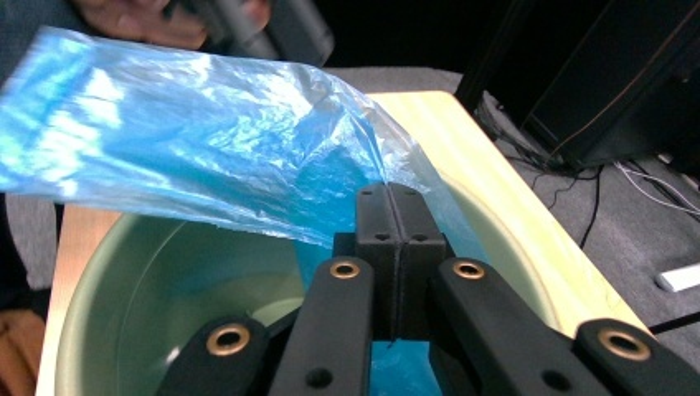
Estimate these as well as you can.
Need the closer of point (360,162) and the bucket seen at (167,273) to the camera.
The closer one is point (360,162).
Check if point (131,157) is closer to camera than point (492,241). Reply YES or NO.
YES.
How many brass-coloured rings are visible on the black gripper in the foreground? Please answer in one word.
Four
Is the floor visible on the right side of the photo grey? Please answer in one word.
Yes
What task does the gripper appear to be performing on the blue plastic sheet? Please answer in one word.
Grasping
